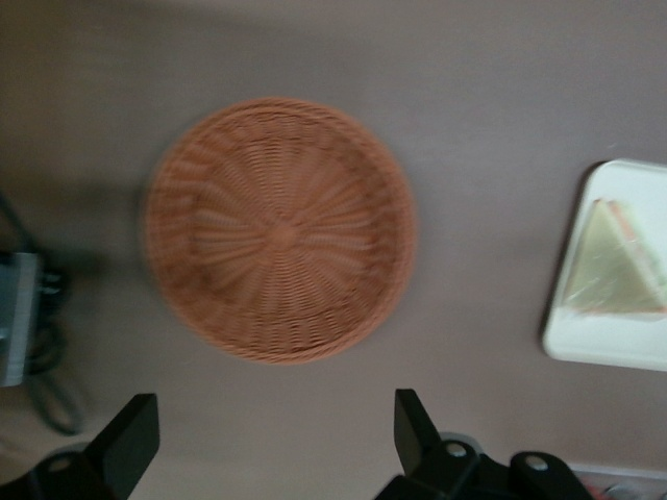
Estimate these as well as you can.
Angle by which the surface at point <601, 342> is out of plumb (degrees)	89 deg
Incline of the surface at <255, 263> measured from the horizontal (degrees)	1 deg
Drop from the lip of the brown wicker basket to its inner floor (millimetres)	48 mm
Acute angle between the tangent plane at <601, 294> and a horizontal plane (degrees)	1 deg
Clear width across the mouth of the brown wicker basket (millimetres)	276 mm
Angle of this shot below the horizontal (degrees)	77 deg
